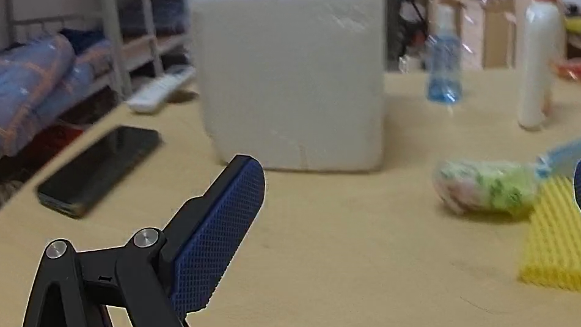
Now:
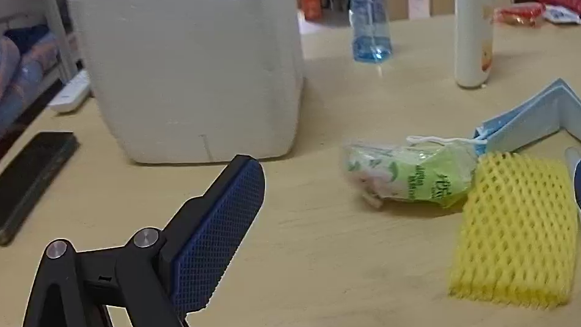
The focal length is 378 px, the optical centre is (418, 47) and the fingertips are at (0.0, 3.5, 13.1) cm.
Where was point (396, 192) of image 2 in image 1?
[479, 200]
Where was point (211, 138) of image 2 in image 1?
[308, 149]
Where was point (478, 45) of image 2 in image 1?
[541, 90]
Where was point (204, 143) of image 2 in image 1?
[301, 153]
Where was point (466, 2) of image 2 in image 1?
[534, 53]
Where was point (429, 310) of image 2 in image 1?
[502, 291]
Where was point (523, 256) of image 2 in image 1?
[579, 252]
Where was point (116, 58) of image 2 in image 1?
[230, 68]
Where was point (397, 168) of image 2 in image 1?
[482, 179]
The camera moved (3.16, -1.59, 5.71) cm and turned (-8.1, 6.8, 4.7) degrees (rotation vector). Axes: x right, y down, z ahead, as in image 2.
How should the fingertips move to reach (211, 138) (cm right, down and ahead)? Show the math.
In image 1: (308, 149)
Lens distortion: too large to triangulate
Depth by eye ~ 25.3 cm
Right of the camera ~ -16.0 cm
Down from the camera ~ 7.0 cm
Offset = (right, down, depth) - fingertips = (-16.0, 7.0, 25.3) - (0.0, 3.5, 13.1) = (-16.0, 3.5, 12.2) cm
Is that point where the fingertips would close? no
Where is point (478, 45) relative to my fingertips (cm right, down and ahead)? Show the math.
In image 1: (541, 90)
Lens distortion: too large to triangulate
Depth by eye ~ 36.5 cm
Right of the camera = (x - centre x) * depth / focal length = (478 - 418) * 36.5 / 378 = 5.8 cm
Down from the camera = (y - centre y) * depth / focal length = (45 - 47) * 36.5 / 378 = -0.2 cm
Offset = (right, down, depth) - fingertips = (5.8, -0.2, 36.5) - (0.0, 3.5, 13.1) = (5.8, -3.7, 23.4) cm
Is that point where the fingertips would close? no
